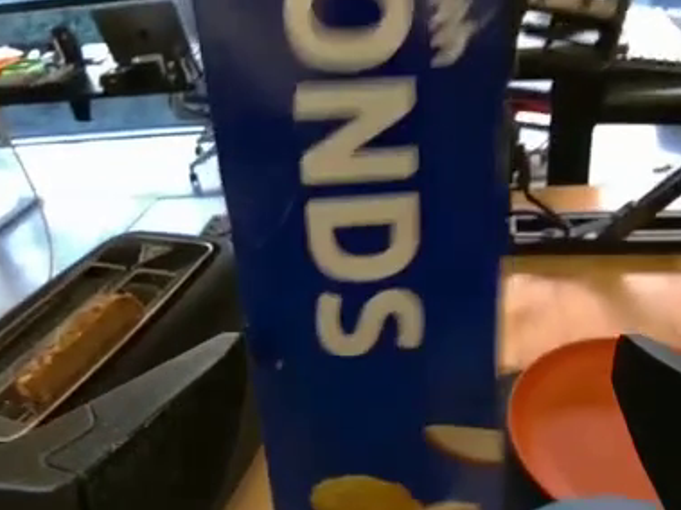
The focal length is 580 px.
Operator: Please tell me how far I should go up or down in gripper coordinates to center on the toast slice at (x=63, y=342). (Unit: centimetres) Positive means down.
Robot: 10.2
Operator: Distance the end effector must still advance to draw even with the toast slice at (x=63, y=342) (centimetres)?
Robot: 19.1
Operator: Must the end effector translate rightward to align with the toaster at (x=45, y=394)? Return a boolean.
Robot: False
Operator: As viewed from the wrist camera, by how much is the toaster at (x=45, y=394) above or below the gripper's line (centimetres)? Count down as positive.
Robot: 12.3
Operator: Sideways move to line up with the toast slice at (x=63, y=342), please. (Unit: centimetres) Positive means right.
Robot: -18.5
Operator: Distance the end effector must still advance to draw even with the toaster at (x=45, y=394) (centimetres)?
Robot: 17.0
